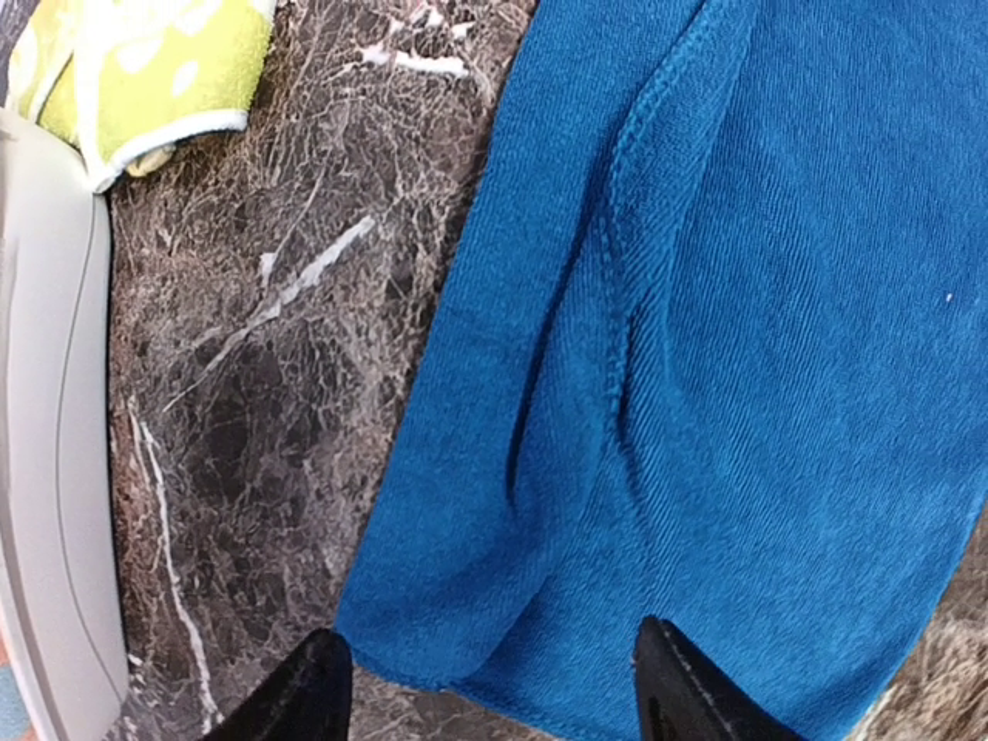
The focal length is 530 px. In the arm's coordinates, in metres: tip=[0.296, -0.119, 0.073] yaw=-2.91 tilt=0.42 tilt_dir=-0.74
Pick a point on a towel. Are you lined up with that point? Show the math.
Towel: at (125, 77)
Spot straight below the gripper: (537, 550)
Error right in the image ~ -0.148 m
Error up in the image ~ 0.165 m
Image right, in the arm's axes = (cos(yaw), sin(yaw)) = (cos(-2.91), sin(-2.91)) = (-0.973, -0.230)
Image up, in the arm's axes = (-sin(yaw), cos(yaw)) = (0.230, -0.973)
Move = error right * image right + error up * image up = -0.148 * (-0.973, -0.230) + 0.165 * (0.230, -0.973) = (0.182, -0.127) m
Goal = tip + move = (0.296, -0.119) + (0.182, -0.127) = (0.478, -0.246) m
Length of the move = sqrt(0.182**2 + (-0.127)**2) = 0.222 m
Lined up (within 0.02 m)? 0.222 >= 0.02, so no
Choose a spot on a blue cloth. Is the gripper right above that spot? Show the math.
Blue cloth: at (698, 405)
Spot straight below the gripper: (537, 550)
Error right in the image ~ 0.043 m
Error up in the image ~ 0.040 m
Image right, in the arm's axes = (cos(yaw), sin(yaw)) = (cos(-2.91), sin(-2.91)) = (-0.973, -0.230)
Image up, in the arm's axes = (-sin(yaw), cos(yaw)) = (0.230, -0.973)
Move = error right * image right + error up * image up = 0.043 * (-0.973, -0.230) + 0.040 * (0.230, -0.973) = (-0.033, -0.049) m
Goal = tip + move = (0.296, -0.119) + (-0.033, -0.049) = (0.263, -0.168) m
Length of the move = sqrt((-0.033)**2 + (-0.049)**2) = 0.059 m
Lined up (within 0.02 m)? 0.059 >= 0.02, so no
